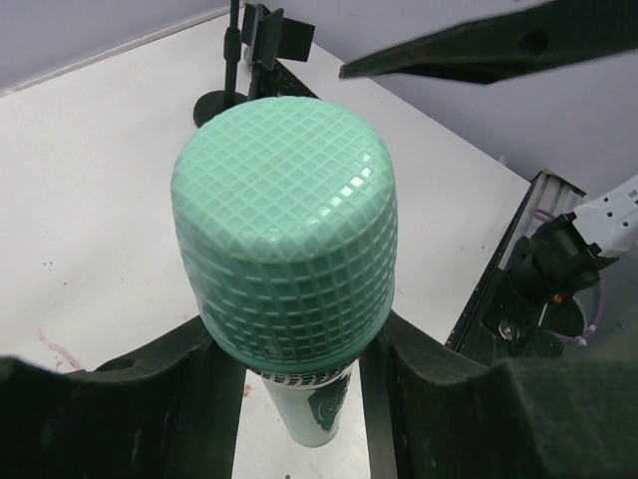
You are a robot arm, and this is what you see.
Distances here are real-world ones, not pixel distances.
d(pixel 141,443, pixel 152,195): 52 cm
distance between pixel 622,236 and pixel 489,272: 19 cm
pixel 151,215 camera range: 51 cm
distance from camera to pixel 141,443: 6 cm
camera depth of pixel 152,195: 53 cm
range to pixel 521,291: 56 cm
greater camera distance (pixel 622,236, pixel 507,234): pixel 507,234
